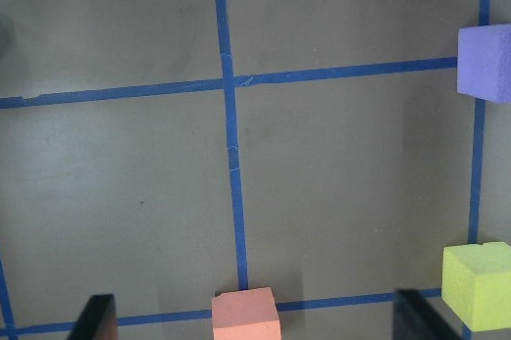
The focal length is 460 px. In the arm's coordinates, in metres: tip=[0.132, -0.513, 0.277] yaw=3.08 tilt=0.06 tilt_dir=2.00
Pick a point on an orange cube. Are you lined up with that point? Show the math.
Orange cube: pixel (247, 328)
Going straight down, the gripper lands at: (222, 152)
Gap right in the image ≈ 0.018 m
Gap up in the image ≈ -0.154 m
Image right, in the arm's axes = (cos(yaw), sin(yaw)) = (cos(3.08), sin(3.08)) = (-0.998, 0.062)
Image up, in the arm's axes = (-sin(yaw), cos(yaw)) = (-0.062, -0.998)
Move = gap right · image right + gap up · image up = 0.018 · (-0.998, 0.062) + (-0.154) · (-0.062, -0.998) = (-0.008, 0.155) m
New position = tip + move = (0.132, -0.513) + (-0.008, 0.155) = (0.124, -0.358) m
Distance to move = √((-0.008)² + 0.155²) = 0.155 m
Lined up (within 0.02 m)? 0.155 ≥ 0.02, so no
